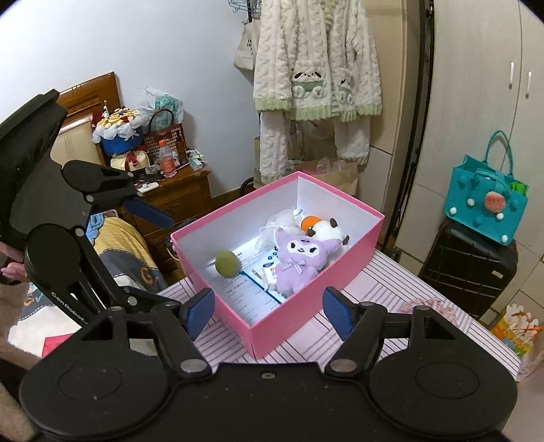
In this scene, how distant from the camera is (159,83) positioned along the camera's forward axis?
1035mm

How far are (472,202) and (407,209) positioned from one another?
40.3 cm

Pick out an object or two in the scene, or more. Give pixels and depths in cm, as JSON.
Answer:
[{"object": "pink box", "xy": [306, 313], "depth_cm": 34.0}, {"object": "purple plush", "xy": [303, 255], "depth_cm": 36.8}]

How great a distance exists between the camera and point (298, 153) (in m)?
1.466

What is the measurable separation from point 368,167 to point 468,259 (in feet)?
2.418

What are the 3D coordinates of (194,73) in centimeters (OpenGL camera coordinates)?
(-38.9, 85.5, -110.2)

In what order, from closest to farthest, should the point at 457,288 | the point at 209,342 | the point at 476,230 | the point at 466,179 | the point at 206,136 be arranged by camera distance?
1. the point at 209,342
2. the point at 466,179
3. the point at 476,230
4. the point at 457,288
5. the point at 206,136

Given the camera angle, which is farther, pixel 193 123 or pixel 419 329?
pixel 193 123

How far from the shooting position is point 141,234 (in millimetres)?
1085

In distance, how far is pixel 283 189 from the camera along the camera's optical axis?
1.598 feet

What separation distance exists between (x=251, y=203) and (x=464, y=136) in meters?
0.834

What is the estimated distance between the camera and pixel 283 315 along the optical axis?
0.937ft

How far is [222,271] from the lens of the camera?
41.3 cm

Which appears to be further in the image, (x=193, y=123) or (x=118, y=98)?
(x=193, y=123)

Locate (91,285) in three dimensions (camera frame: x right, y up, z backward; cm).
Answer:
(-11.9, -3.4, -13.9)

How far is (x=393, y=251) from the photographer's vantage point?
3.788 feet

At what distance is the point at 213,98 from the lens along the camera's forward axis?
124.5 cm

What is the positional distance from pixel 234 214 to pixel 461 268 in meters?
0.804
